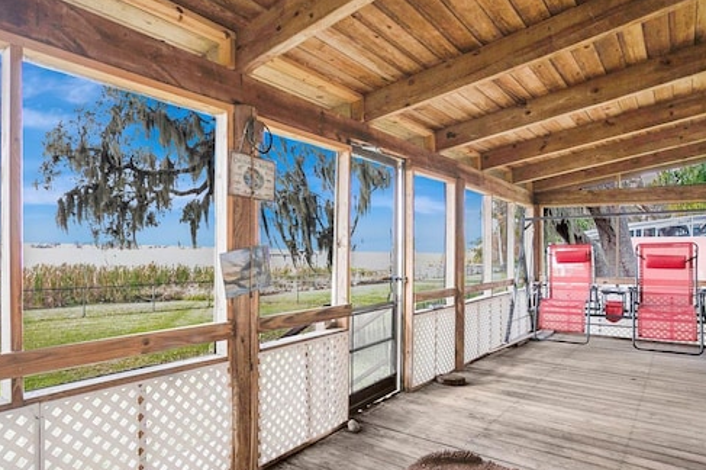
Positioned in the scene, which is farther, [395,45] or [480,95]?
[480,95]

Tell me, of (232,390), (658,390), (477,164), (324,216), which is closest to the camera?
(232,390)

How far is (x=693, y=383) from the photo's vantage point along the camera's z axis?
4.98 m

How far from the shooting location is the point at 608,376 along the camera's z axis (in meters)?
5.21

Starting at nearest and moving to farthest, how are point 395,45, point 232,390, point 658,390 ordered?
point 232,390 → point 395,45 → point 658,390

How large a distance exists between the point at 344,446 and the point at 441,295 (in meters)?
2.28

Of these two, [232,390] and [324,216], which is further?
[324,216]

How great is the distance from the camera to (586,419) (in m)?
3.82

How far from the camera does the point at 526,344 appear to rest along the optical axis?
7025mm

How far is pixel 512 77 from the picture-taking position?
390 centimetres

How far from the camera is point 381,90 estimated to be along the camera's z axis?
3.78m

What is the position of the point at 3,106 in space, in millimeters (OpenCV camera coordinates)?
(-1447, -531, 1775)

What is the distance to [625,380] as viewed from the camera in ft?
16.6

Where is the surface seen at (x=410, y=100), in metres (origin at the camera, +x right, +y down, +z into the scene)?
(0.44, -1.04, 3.62)

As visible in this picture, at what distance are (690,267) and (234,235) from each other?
6.72 m

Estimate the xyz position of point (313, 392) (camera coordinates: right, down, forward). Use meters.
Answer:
(-0.29, 1.15, 3.23)

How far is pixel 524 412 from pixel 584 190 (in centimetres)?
515

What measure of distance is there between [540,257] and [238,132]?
7.22 m

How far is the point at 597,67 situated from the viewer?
391 cm

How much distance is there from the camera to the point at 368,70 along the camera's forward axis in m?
3.44

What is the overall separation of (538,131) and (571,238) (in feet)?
21.2

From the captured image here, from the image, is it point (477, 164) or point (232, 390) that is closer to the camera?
point (232, 390)

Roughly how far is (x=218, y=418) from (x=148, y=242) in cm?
116
